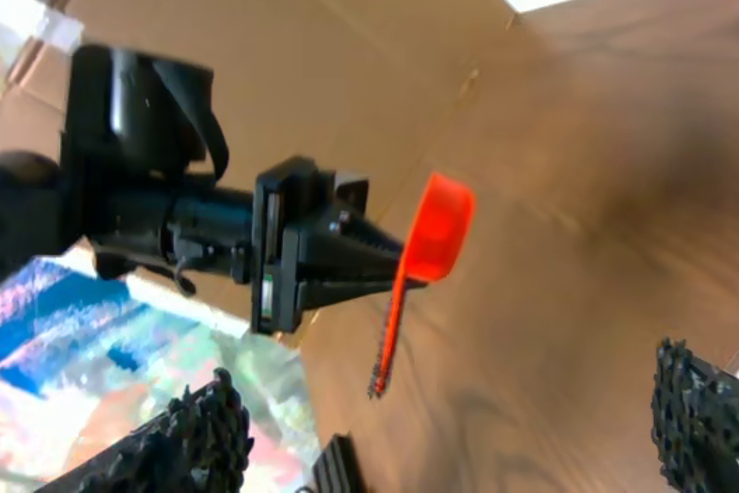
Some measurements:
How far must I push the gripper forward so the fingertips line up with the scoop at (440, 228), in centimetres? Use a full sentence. The scoop at (440, 228) lies ahead of the gripper tips, along the gripper axis, by 15.8 cm.
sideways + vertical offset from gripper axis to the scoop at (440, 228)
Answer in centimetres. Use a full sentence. To center the scoop at (440, 228) on the tool axis, the gripper moves 0.3 cm right and 2.8 cm down.
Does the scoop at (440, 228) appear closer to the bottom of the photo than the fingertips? No.
